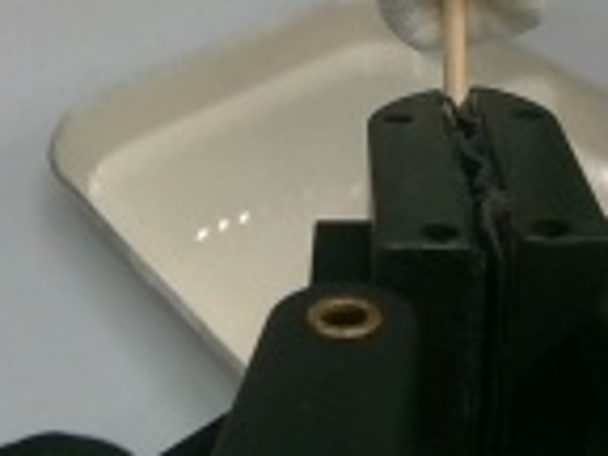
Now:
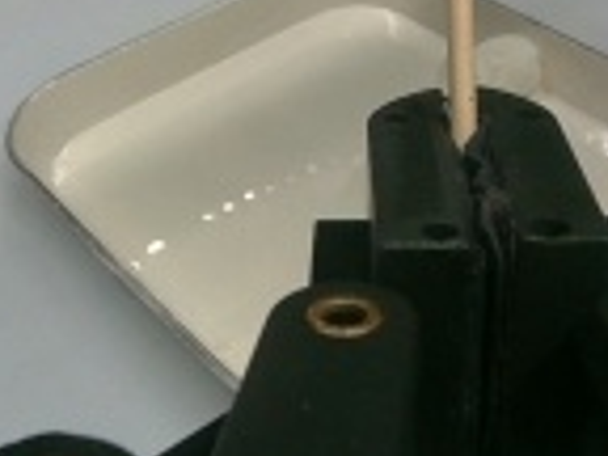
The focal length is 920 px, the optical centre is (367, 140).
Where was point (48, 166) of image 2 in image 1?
[87, 178]
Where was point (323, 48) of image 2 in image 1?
[349, 80]
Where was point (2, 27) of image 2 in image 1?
[38, 43]
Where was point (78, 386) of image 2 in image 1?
[111, 392]
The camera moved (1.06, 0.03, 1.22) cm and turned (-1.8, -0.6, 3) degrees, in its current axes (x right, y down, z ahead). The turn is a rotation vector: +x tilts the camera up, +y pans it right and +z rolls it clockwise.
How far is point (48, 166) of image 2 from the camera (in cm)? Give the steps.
In image 1: (87, 178)
Lens distortion: small
Without the rotation = (87, 178) rotated by (1.8, 0.6, -3) degrees = (99, 163)
Shift in x = 99 - 48 = 51 px
Pixels from centre = 99 - 367 = -268 px
Depth = (focal length * move right - pixels from centre * move ahead) / shift = (920 * 1.06 - (-268) * 1.22) / 51 = (975.2 - (-326.96)) / 51 = 1302.16 / 51 = 25.5 cm
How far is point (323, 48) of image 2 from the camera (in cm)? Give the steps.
In image 1: (349, 80)
Lens distortion: small
Without the rotation = (349, 80) rotated by (1.8, 0.6, -3) degrees = (355, 52)
Shift in x = 355 - 323 = 32 px
Pixels from centre = 355 - 367 = -12 px
Depth = (focal length * move right - pixels from centre * move ahead) / shift = (920 * 1.06 - (-12) * 1.22) / 32 = (975.2 - (-14.64)) / 32 = 989.84 / 32 = 30.9 cm
